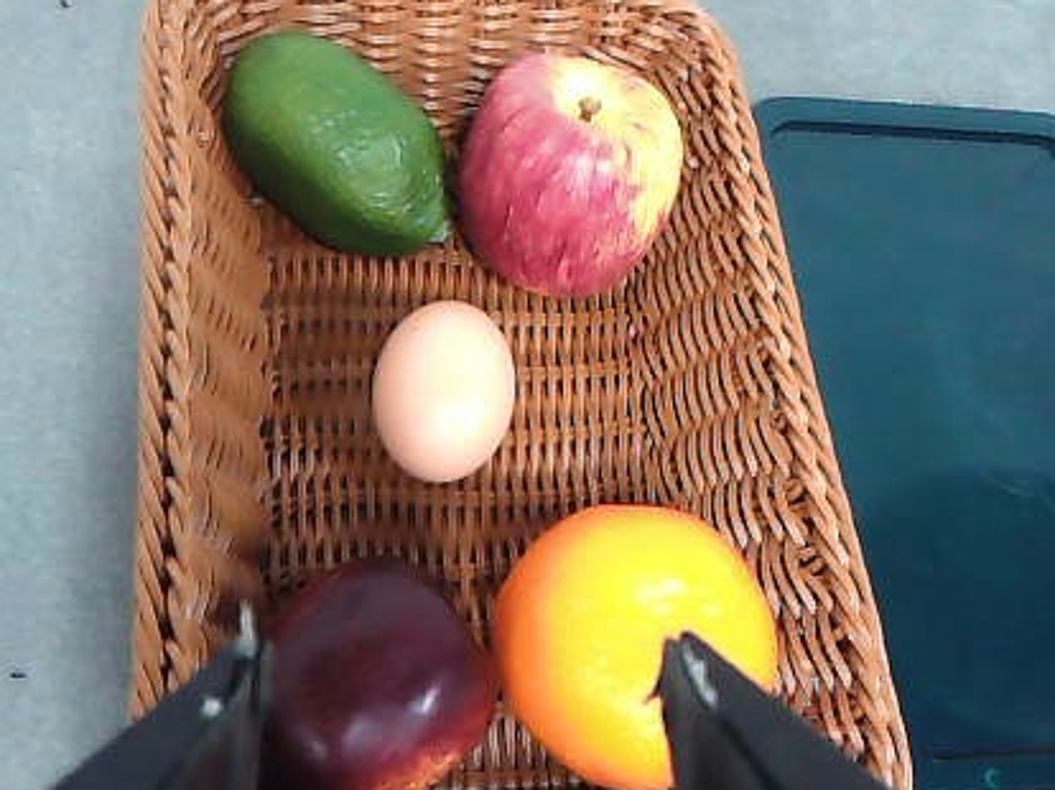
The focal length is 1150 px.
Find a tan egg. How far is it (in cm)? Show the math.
Pixel: (447, 375)
Endpoints: (443, 301), (443, 480)
Size in the image = 480 - 301 = 179 px
True size ≈ 5.7 cm
Depth = focal length × true size / size in the image = 1150 × 5.7 / 179 = 36.6 cm
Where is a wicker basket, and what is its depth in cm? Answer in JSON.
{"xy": [666, 388], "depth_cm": 39.1}
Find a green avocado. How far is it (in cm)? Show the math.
Pixel: (332, 141)
Endpoints: (237, 59), (443, 238)
Size in the image = √((443 - 237)² + (238 - 59)²) = 273 px
True size ≈ 8.5 cm
Depth = focal length × true size / size in the image = 1150 × 8.5 / 273 = 35.8 cm
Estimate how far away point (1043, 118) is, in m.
0.499
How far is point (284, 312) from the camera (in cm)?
38.5
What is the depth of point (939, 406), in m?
0.431
